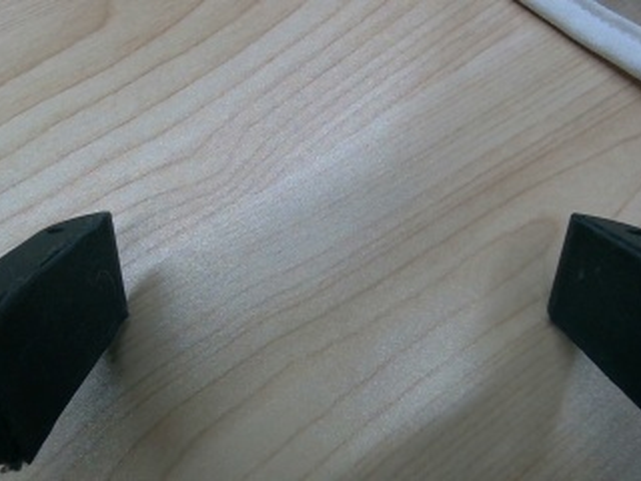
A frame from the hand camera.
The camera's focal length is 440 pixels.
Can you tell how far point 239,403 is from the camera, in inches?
3.5 in
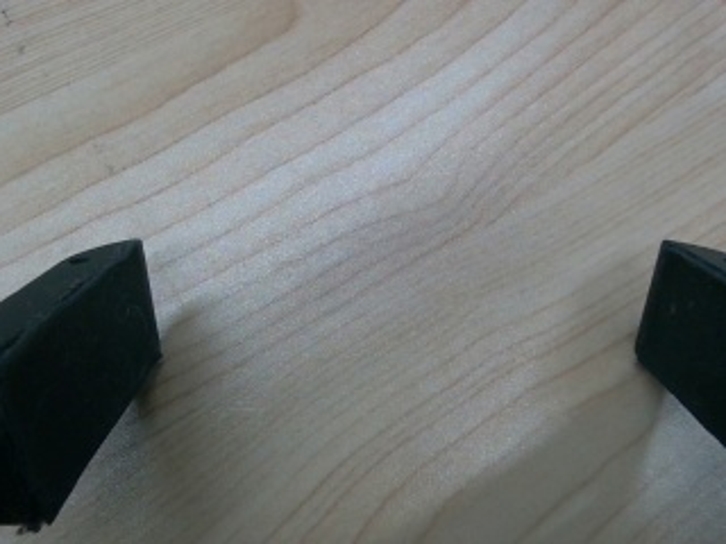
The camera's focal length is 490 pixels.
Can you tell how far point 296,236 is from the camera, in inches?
4.1 in
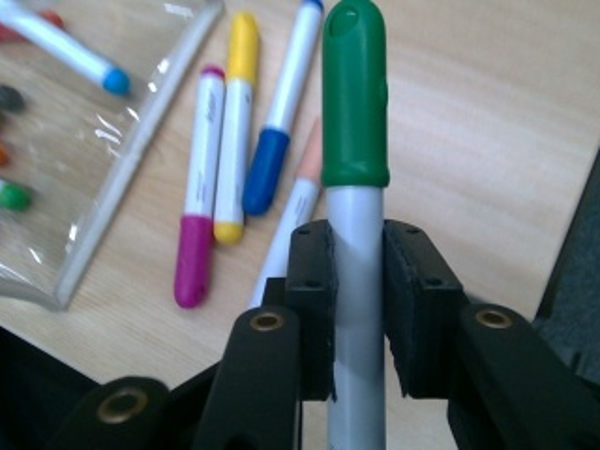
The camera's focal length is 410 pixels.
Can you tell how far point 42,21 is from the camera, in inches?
9.3 in
